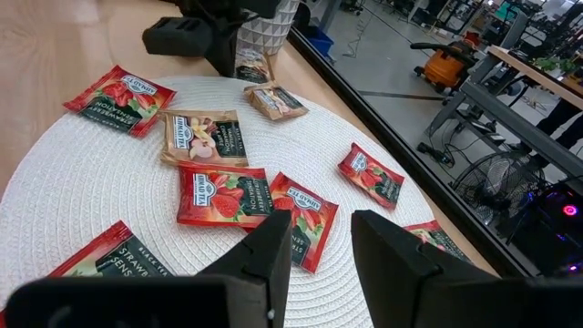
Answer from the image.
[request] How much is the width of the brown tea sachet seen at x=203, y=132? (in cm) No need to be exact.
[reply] 7 centimeters
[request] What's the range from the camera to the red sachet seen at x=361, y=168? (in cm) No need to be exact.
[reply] 33 centimeters
